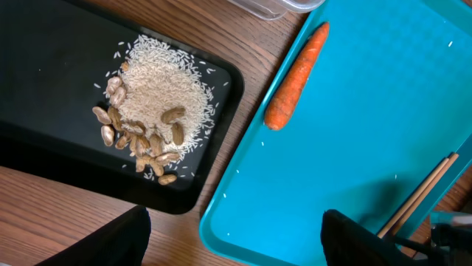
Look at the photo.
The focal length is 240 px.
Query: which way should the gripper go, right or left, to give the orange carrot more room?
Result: left
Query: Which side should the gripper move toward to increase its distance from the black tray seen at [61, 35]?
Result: right
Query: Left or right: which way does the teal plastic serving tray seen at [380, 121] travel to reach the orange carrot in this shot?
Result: left
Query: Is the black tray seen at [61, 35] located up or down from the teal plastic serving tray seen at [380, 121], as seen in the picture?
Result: up
